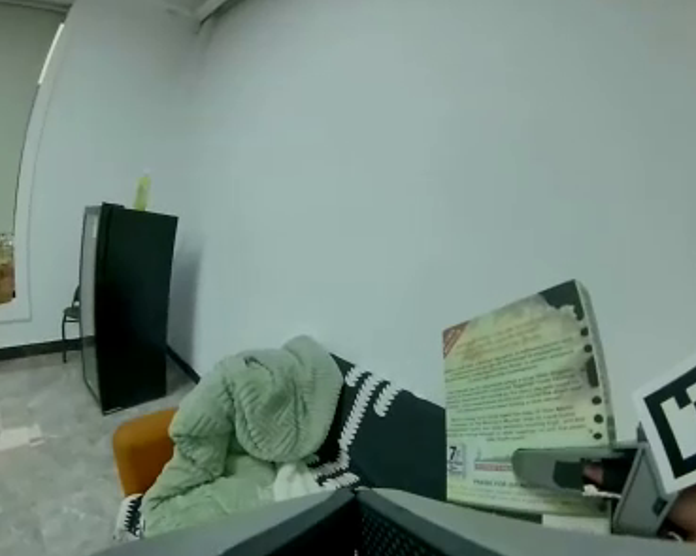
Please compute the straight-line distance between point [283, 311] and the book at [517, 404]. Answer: Roughly 1003 mm.
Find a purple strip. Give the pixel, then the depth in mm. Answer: Not in view.
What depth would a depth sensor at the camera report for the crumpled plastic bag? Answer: No crumpled plastic bag in this image.
